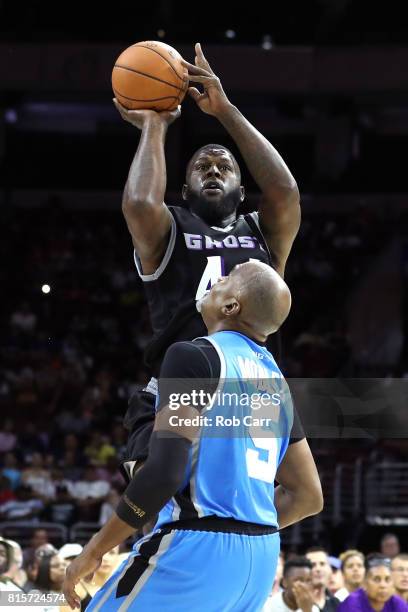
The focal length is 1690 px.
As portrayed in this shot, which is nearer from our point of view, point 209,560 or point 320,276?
point 209,560

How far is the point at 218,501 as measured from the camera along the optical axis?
537 cm

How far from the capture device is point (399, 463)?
2115cm

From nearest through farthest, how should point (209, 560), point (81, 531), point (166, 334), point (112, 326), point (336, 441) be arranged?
1. point (209, 560)
2. point (166, 334)
3. point (81, 531)
4. point (336, 441)
5. point (112, 326)

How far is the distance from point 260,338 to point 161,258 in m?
1.16

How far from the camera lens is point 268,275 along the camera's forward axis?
5.64 metres

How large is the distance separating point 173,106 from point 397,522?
538 inches

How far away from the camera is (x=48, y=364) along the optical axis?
25.0m

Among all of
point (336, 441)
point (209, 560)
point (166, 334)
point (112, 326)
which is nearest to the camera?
point (209, 560)

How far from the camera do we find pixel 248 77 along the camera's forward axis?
29.4 metres

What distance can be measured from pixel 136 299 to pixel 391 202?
6221 mm

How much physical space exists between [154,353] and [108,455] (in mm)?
13917

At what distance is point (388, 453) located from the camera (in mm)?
22195

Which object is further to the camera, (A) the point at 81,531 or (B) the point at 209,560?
(A) the point at 81,531

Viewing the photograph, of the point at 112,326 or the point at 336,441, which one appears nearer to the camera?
the point at 336,441

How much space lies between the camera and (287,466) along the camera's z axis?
6247 mm

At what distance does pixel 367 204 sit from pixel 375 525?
46.3 feet

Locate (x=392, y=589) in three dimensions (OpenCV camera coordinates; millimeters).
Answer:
(1362, 2049, 12219)

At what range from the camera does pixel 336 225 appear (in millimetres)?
32404

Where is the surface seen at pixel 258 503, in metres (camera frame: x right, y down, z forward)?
(0.18, 0.64, 5.49)

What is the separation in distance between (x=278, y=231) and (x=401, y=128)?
1128 inches

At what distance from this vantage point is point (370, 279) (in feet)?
103

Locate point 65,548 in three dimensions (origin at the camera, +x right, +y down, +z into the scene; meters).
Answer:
(-1.02, 1.79, 12.50)
